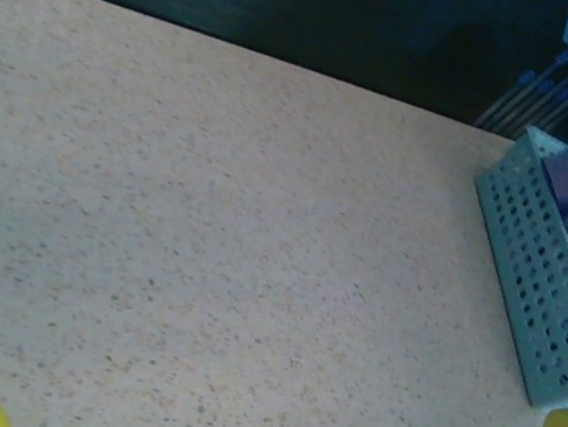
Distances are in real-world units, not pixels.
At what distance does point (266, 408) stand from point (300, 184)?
199 millimetres

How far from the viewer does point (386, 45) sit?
563 millimetres

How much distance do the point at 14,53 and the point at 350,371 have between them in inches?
12.95

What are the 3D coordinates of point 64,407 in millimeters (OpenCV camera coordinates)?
(-113, 100, 264)

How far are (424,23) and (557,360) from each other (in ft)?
1.127

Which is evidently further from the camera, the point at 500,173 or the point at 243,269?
the point at 500,173

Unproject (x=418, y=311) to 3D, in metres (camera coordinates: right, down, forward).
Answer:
(0.113, 0.083, 0.446)

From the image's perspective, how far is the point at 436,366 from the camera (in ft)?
1.381

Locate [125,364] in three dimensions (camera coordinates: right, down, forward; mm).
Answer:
(-90, 86, 293)

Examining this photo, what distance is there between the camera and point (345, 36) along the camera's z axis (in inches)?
21.39

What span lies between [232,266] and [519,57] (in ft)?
1.446

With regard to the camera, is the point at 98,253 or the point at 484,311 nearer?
the point at 98,253

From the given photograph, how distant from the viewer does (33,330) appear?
0.908 feet

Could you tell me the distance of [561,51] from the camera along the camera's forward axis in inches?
24.25

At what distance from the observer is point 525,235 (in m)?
0.520

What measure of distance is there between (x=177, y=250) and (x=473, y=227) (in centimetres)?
34.0

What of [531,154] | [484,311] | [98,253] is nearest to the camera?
[98,253]

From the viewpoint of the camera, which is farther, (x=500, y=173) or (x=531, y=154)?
(x=500, y=173)

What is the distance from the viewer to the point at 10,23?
389mm

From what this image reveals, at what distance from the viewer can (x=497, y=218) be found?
0.561 meters

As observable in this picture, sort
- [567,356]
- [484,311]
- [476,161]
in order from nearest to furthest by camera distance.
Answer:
[567,356], [484,311], [476,161]

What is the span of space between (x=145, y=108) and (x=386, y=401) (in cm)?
28.4

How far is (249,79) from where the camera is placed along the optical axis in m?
0.503
